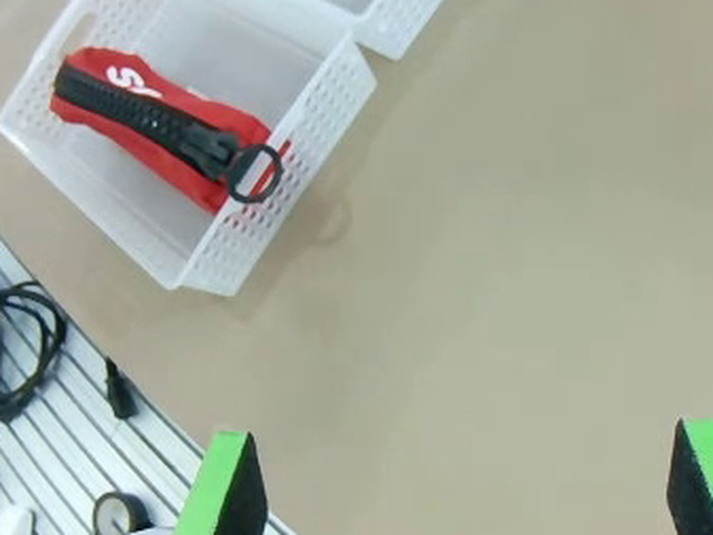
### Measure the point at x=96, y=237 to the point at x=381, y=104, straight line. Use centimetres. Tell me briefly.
Just about 27 cm.

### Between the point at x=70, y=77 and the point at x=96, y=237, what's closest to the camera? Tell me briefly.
Closer: the point at x=70, y=77

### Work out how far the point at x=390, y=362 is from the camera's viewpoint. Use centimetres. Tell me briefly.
That's 50 cm.

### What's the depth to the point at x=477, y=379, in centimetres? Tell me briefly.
47 cm or so.

